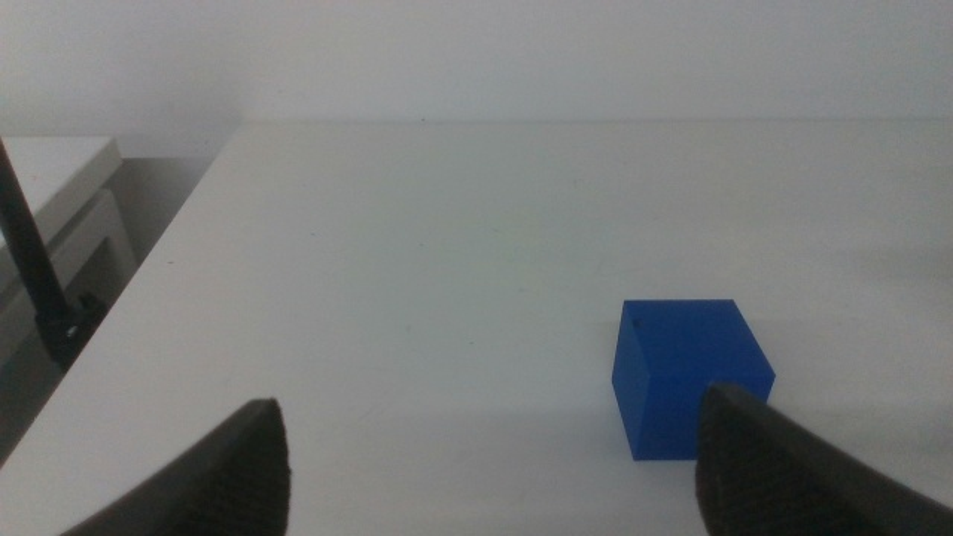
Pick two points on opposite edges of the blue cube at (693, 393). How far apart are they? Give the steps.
Actual size: about 6.8 cm
Endpoints: (693, 300), (693, 457)
Apparent size = 457 - 300 = 157 px
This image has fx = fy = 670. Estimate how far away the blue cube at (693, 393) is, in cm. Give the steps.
Distance from the camera = focal length * actual size / apparent size = 670 * 6.8 / 157 = 29.0 cm
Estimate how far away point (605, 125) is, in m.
0.62
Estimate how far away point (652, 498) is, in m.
0.28
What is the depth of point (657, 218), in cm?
47.2
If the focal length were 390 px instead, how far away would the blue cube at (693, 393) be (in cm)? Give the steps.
Distance from the camera = focal length * actual size / apparent size = 390 * 6.8 / 157 = 16.9 cm
